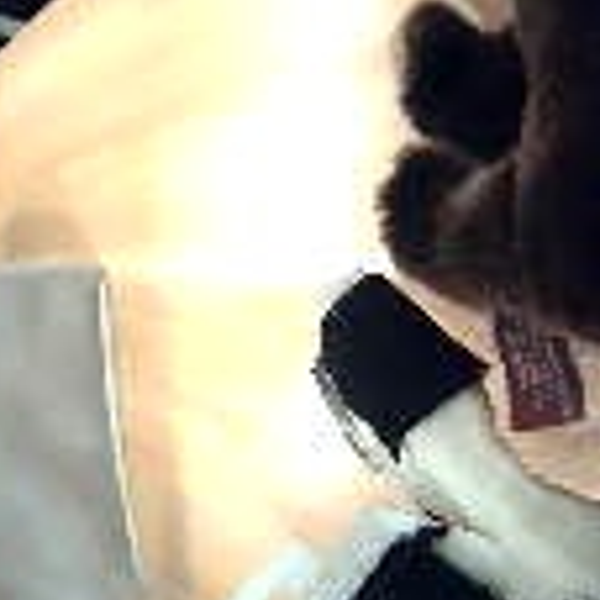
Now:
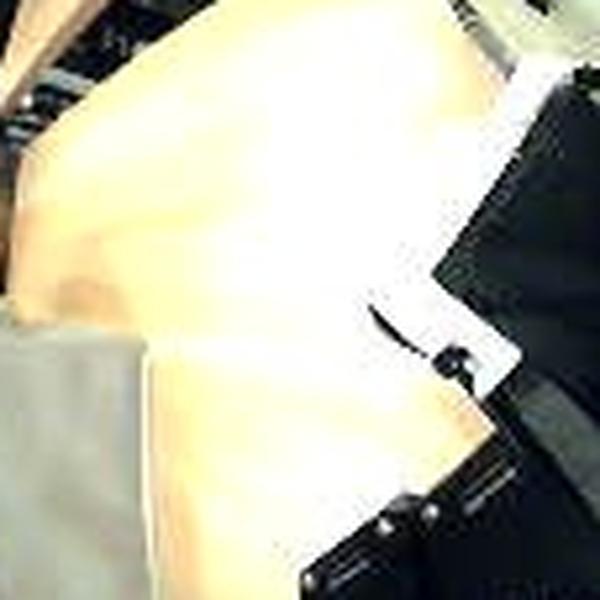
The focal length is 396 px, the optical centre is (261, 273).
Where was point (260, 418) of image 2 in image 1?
[229, 337]
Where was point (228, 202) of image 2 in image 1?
[185, 113]
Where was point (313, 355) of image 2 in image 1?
[282, 264]
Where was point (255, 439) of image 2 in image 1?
[225, 360]
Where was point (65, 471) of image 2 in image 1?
[27, 414]
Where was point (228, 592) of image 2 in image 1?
[208, 528]
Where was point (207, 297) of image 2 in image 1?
[166, 215]
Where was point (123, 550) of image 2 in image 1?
[95, 494]
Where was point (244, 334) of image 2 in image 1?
[208, 250]
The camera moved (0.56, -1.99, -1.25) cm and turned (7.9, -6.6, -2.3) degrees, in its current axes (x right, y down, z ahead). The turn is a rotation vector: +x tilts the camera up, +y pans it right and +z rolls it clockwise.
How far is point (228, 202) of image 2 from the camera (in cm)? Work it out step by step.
Match in image 1: (185, 113)
Lens distortion: too large to triangulate
Depth by eye ≈ 26.0 cm
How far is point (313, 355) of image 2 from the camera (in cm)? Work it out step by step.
Match in image 1: (282, 264)
Lens distortion: small
With the camera's turn undone = (282, 264) rotated by (-7.9, 6.6, 2.3) degrees = (328, 321)
Parallax in y = 321 − 355 = -34 px
Pixels from centre = 321 − 273 = 48 px
Depth = (focal length × move down − pixels from centre × move ahead) ÷ parallax = (396 × (-1.99) − 48 × (-1.25)) ÷ (-34) = (-788.04 − (-60)) ÷ (-34) = -728.04 ÷ (-34) = 21.4 cm
